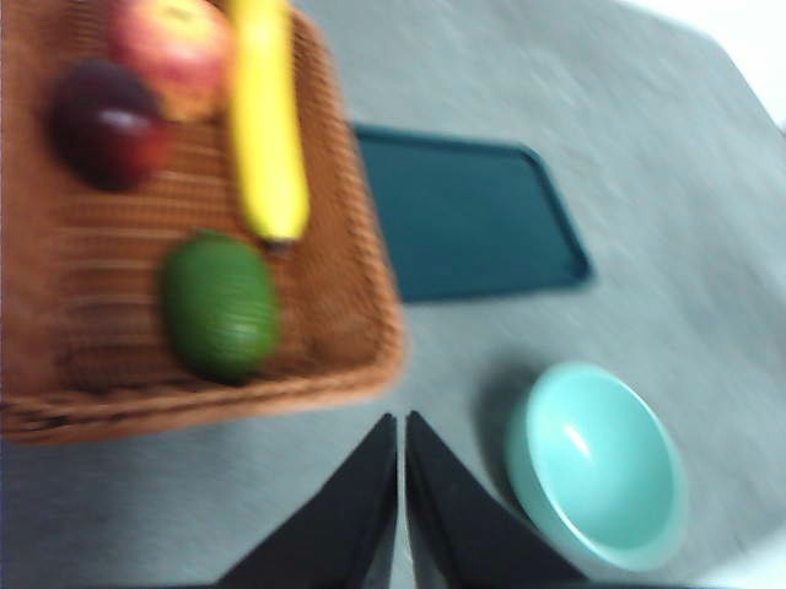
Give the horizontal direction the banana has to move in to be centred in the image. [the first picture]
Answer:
Right.
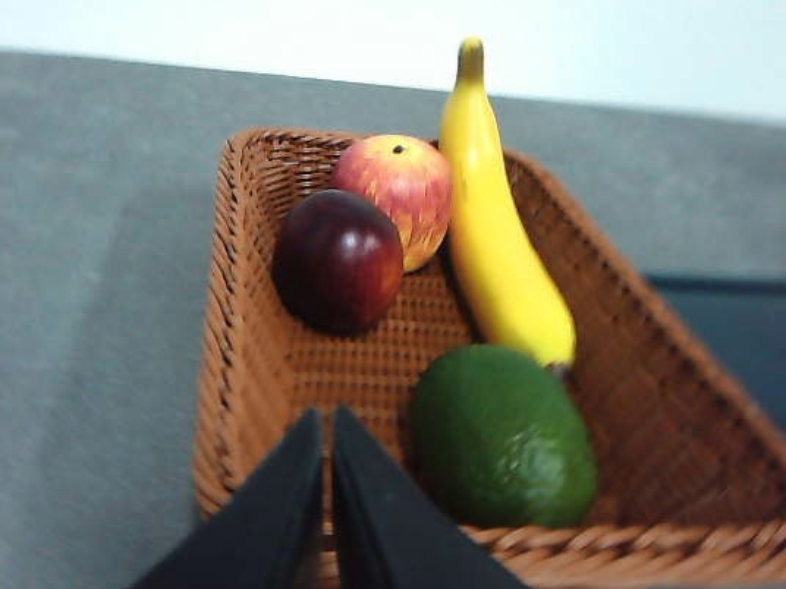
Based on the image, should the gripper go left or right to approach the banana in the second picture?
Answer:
Right.
